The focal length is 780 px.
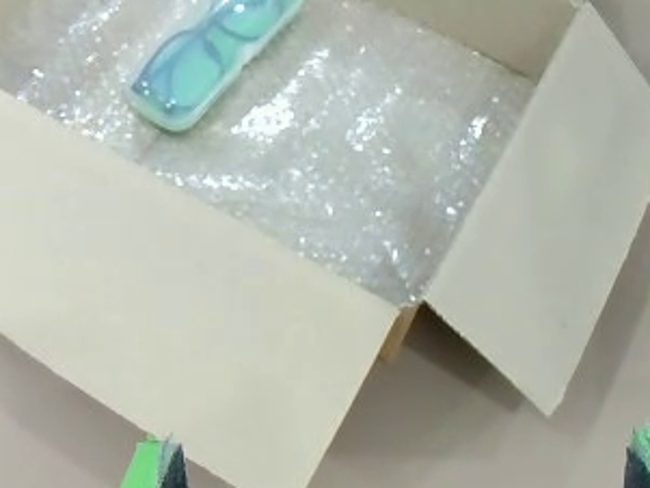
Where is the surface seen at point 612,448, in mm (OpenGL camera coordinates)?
(182, -132, -467)

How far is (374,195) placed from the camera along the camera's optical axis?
527mm

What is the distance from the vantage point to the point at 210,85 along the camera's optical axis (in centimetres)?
54.2

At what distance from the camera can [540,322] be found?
0.43 metres

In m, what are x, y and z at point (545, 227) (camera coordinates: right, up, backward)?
(0.126, 0.009, -0.437)

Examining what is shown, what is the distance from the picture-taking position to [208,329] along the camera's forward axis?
0.42m

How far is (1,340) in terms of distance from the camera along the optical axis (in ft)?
1.60

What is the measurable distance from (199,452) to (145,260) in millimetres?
109

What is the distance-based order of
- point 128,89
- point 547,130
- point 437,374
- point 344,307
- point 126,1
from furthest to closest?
point 126,1 → point 128,89 → point 437,374 → point 547,130 → point 344,307

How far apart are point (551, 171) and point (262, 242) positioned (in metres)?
0.17

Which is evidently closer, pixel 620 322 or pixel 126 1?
pixel 620 322

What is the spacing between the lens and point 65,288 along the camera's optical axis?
1.428 feet

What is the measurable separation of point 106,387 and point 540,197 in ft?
0.89

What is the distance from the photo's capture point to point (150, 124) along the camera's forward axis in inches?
21.40

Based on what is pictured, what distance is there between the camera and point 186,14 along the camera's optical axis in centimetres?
58.8

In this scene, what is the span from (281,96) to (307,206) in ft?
0.30

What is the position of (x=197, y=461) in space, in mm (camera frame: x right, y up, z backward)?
(-71, -119, -417)

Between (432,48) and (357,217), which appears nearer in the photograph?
(357,217)

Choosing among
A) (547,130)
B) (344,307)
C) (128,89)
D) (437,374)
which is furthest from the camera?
(128,89)

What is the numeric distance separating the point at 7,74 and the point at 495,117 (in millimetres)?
359

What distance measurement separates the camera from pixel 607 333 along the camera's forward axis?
498mm

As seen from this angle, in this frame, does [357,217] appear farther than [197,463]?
Yes

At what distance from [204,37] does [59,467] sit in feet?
1.02
